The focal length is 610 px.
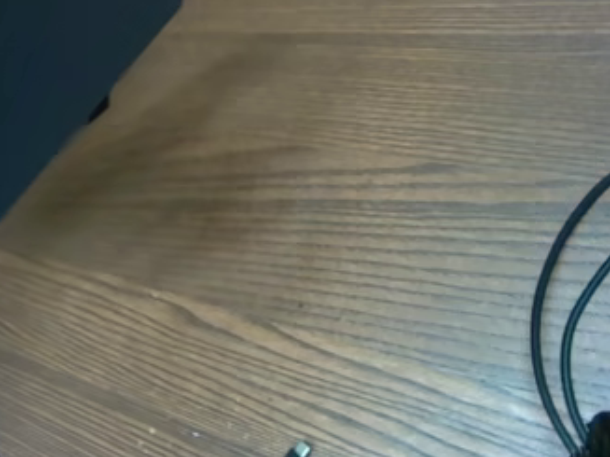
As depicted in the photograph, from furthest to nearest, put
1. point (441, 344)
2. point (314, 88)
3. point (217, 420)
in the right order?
point (314, 88), point (217, 420), point (441, 344)

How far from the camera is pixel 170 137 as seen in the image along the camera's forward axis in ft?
1.504

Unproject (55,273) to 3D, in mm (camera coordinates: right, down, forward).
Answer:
(-188, 34, 451)

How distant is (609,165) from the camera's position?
0.334 meters

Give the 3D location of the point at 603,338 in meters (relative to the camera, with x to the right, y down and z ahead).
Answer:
(0.148, 0.055, 0.304)

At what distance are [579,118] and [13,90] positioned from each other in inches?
11.71

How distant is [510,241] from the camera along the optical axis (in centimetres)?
33.8

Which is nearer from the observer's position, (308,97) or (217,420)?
(217,420)

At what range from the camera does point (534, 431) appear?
0.300 meters

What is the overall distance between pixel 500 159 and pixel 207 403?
0.228m

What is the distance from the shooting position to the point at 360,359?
0.344 m

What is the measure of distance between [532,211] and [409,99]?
110 mm

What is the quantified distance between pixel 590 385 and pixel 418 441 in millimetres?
89

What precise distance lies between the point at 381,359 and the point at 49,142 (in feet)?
0.699

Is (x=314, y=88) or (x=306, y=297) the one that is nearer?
(x=306, y=297)

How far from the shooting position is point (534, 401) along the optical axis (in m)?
0.305

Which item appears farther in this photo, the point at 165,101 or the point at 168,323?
the point at 165,101

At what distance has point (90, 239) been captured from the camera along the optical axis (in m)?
0.450

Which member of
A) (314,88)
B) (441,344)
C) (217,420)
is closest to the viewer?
(441,344)

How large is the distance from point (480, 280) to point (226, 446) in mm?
174

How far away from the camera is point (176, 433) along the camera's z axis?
369 mm

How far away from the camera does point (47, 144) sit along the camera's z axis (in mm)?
207

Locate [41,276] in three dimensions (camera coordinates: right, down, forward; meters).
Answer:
(-0.200, 0.037, 0.455)
